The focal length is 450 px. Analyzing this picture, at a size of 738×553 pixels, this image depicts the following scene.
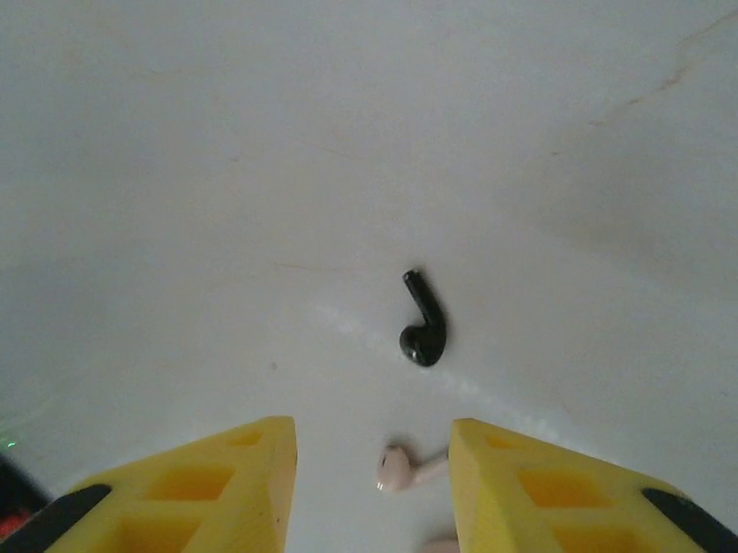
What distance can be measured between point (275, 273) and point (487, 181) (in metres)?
0.089

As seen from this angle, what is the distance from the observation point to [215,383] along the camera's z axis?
21.1 cm

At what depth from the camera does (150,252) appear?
21.0 cm

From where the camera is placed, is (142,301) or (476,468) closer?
(476,468)

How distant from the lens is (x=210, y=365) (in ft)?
0.689

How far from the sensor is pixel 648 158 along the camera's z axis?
0.385 ft

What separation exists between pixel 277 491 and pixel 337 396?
0.342 ft

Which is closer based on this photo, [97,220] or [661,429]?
[661,429]

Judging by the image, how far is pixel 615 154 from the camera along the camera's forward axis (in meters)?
0.120

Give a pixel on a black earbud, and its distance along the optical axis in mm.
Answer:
(430,338), 150 mm

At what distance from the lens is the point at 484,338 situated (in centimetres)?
14.8

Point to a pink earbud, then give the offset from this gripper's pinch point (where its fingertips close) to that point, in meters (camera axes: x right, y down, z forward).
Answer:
(396, 469), offset (0.010, 0.038, 0.075)

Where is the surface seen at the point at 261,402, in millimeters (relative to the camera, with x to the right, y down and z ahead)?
(-47, 56, 201)

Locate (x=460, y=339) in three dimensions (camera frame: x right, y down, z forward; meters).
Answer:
(0.031, 0.021, 0.152)

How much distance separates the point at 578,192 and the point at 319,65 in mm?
92

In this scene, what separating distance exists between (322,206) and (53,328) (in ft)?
0.663

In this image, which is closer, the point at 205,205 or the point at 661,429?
the point at 661,429

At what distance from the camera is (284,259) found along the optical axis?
0.177 metres

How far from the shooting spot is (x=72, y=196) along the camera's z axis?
0.226 m
